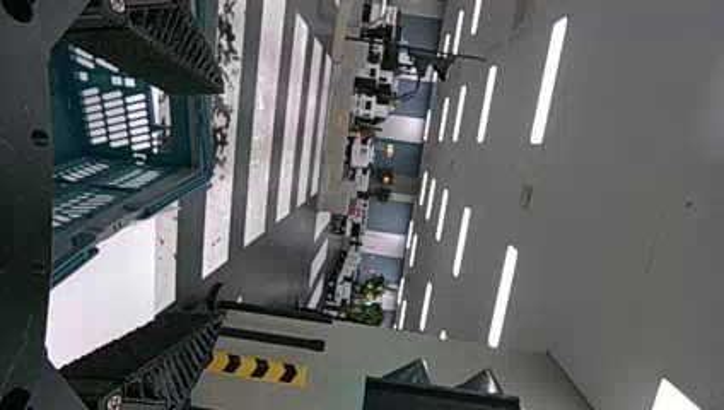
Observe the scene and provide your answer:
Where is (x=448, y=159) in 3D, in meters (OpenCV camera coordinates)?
(2.099, -1.064, 9.048)

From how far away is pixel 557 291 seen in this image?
3083 millimetres

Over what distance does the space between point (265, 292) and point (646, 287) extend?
11.286ft

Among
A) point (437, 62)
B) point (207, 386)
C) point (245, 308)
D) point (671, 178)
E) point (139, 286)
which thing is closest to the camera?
point (139, 286)

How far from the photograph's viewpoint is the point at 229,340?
260.1 centimetres

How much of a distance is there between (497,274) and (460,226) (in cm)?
236.5

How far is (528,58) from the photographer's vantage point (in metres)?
4.646

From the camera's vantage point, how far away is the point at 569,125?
3.325 meters

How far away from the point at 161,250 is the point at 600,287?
9.158 feet

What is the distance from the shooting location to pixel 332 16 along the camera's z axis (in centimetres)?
554.4

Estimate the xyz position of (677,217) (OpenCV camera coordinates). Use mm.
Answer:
(1689, 78, 1967)

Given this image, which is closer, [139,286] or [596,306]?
[139,286]

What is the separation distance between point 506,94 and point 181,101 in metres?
5.603

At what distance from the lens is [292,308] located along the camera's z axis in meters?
5.809

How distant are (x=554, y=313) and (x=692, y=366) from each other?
135.1 centimetres

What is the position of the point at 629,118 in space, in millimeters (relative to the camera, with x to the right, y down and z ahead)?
(1817, -576, 2497)

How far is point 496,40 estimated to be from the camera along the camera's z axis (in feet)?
20.534

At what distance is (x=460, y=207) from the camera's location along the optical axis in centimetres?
713.8

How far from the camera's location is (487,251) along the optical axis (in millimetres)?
5104

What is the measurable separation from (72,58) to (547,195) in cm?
380.7

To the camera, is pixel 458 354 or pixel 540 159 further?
pixel 540 159

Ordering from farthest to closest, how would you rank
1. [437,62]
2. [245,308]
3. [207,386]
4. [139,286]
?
1. [437,62]
2. [245,308]
3. [207,386]
4. [139,286]

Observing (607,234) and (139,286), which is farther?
(607,234)
